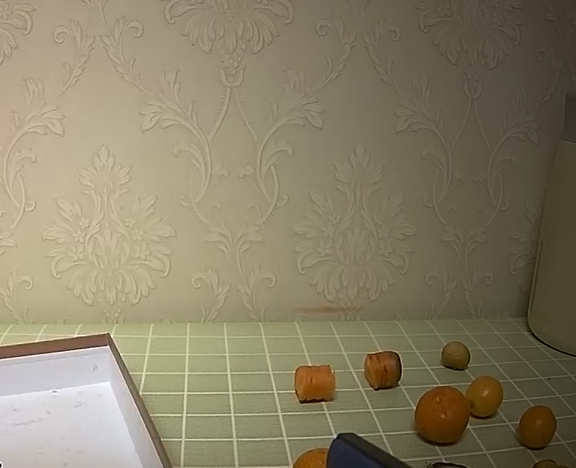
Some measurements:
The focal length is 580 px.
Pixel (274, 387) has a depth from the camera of 0.485 meters.
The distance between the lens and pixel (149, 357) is 0.524 meters.
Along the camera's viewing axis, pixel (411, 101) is 0.613 meters out.
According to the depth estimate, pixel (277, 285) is 0.637 meters from the camera.
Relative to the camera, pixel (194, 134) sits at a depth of 0.585 meters.
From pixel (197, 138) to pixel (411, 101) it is 0.235 meters.
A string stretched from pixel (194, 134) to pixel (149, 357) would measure 0.230 meters.
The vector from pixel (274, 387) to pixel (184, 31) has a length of 0.357 meters.
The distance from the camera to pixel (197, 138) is 0.587 meters.
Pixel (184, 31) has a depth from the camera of 0.559 meters.
